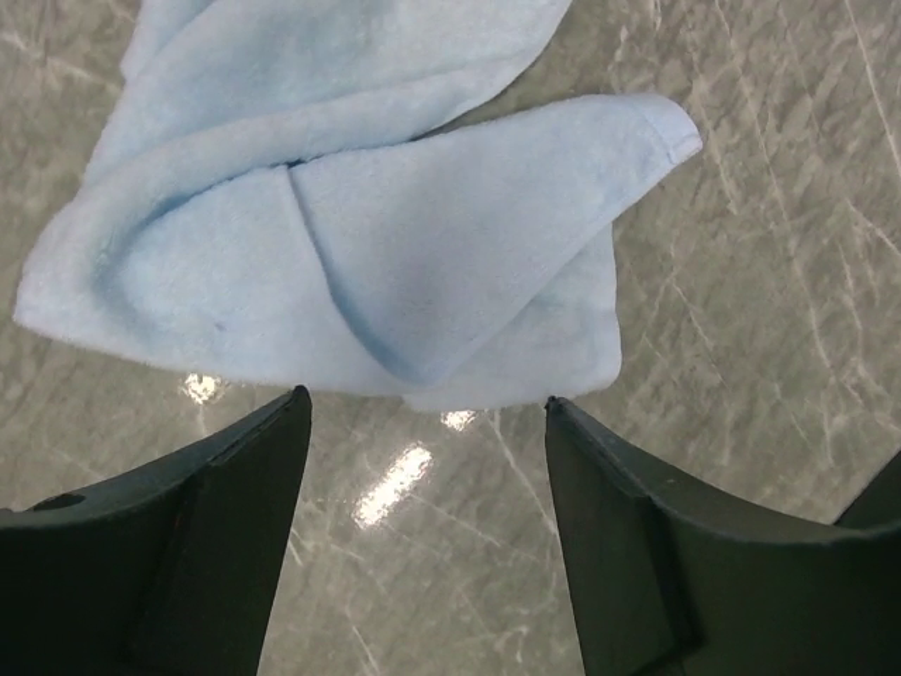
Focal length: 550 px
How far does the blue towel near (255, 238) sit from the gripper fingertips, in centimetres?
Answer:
~13.1 centimetres
